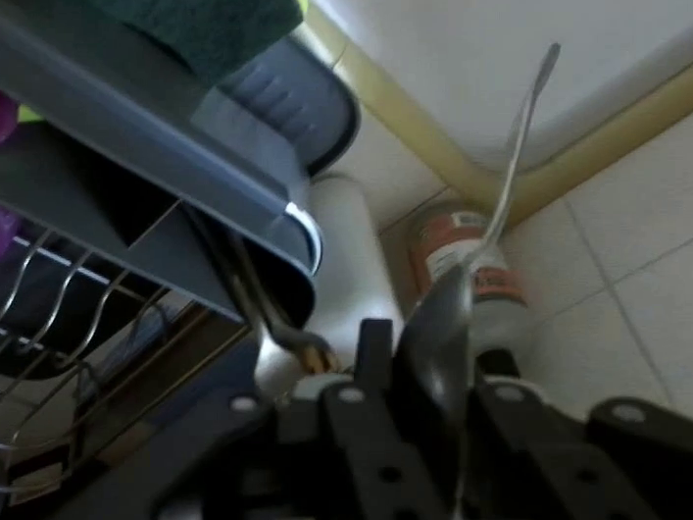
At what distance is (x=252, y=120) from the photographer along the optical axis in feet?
1.32

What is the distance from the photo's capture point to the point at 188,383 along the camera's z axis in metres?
0.48

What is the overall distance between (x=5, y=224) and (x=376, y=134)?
0.876 ft

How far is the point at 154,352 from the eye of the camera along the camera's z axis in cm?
51.7

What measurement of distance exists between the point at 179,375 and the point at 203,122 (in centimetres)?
20.2

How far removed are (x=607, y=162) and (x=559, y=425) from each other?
0.49 metres

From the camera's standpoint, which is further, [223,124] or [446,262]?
[446,262]

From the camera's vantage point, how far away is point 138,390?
1.685ft

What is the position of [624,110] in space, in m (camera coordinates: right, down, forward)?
(0.208, -0.113, 0.577)

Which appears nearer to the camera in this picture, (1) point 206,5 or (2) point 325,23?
(1) point 206,5

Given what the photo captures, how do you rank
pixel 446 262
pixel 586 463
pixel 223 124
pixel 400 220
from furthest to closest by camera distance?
pixel 400 220 > pixel 446 262 > pixel 223 124 > pixel 586 463

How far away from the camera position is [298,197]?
0.39 meters

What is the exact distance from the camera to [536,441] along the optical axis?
11.2cm

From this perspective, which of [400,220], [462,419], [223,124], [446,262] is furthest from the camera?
[400,220]

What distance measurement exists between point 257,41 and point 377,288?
173 millimetres

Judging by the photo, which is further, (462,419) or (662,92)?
(662,92)

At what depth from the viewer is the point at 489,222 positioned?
22.45 inches

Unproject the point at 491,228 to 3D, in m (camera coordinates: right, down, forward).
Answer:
(0.107, -0.024, 0.558)

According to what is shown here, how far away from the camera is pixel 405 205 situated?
0.56 meters

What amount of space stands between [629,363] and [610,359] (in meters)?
0.01

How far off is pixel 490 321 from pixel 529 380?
55 millimetres

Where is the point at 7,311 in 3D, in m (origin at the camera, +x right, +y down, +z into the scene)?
(-0.242, 0.036, 0.490)

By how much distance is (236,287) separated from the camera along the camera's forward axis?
38.2cm
